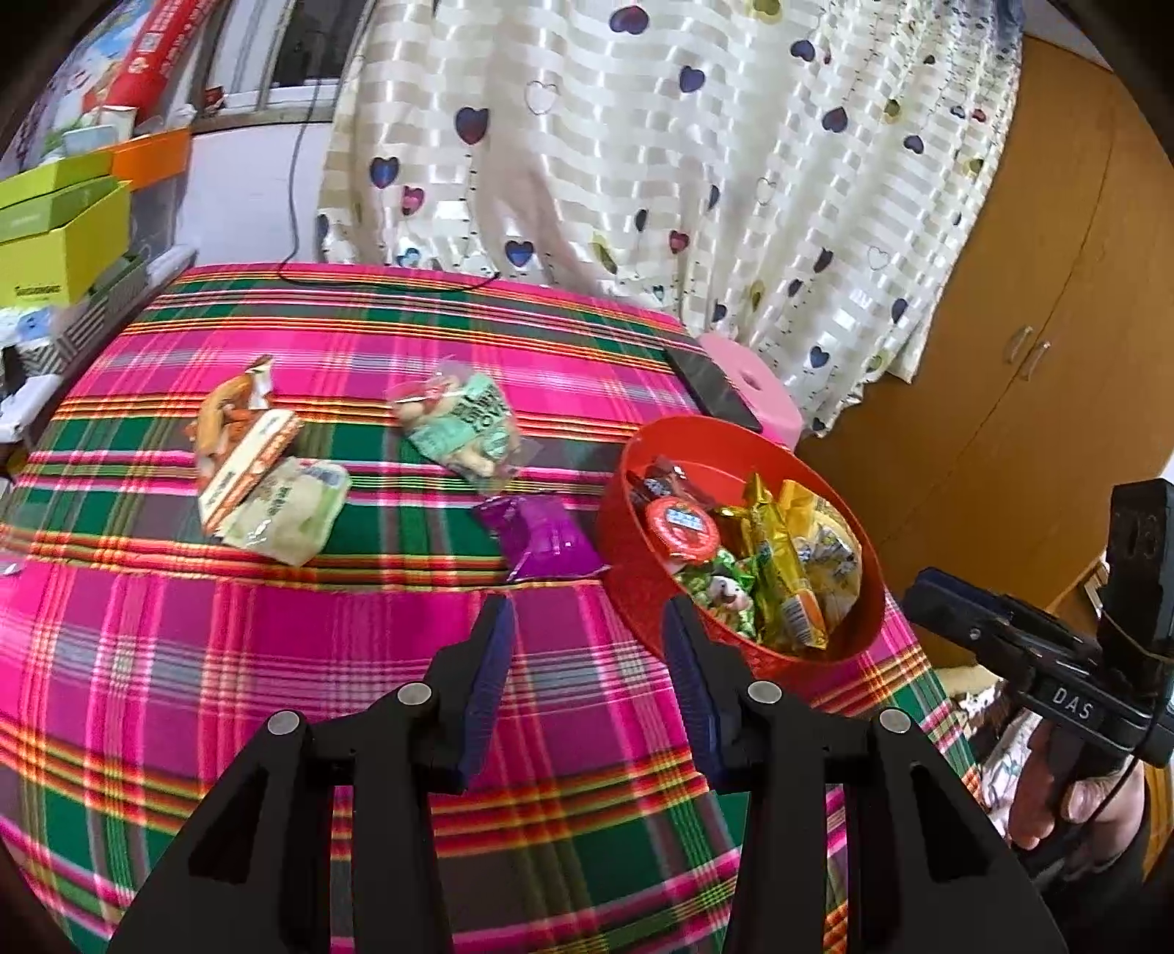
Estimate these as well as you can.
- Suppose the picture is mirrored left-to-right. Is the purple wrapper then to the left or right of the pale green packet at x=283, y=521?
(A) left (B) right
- A
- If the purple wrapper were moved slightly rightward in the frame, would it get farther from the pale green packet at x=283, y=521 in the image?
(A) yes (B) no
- A
